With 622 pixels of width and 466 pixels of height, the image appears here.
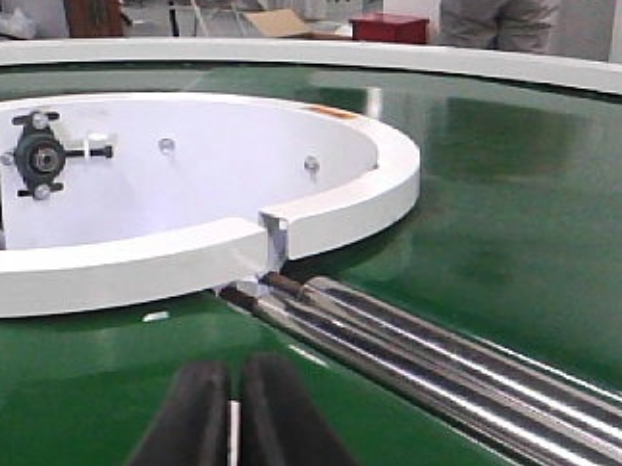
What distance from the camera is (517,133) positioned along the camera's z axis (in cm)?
117.4

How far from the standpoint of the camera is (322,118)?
41.81 inches

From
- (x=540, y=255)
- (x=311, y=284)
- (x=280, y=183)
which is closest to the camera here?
(x=311, y=284)

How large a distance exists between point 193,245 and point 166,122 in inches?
21.08

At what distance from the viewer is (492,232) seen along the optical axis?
0.823 meters

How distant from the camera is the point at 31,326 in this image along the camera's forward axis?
60.5 cm

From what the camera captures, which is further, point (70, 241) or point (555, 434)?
point (70, 241)

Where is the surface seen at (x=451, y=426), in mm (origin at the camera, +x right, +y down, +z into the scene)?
(74, 102, 519)

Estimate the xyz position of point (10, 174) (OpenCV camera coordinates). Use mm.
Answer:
(-358, -70, 1109)

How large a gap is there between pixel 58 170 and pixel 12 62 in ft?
1.893

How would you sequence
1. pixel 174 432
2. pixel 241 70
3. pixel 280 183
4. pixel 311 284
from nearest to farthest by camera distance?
pixel 174 432
pixel 311 284
pixel 280 183
pixel 241 70

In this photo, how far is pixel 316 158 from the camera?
1.075 meters

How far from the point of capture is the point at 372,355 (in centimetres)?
59.1

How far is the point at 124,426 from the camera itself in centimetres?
49.9

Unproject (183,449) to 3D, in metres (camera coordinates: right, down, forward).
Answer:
(-0.012, 0.021, 0.093)

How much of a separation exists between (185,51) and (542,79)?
628 millimetres

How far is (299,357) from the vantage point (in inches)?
23.08

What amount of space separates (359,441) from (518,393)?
0.108 metres

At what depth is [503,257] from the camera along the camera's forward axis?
76.3cm

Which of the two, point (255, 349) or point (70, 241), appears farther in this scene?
point (70, 241)

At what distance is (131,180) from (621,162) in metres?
0.561

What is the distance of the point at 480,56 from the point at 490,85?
110 mm

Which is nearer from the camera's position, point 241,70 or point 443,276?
point 443,276
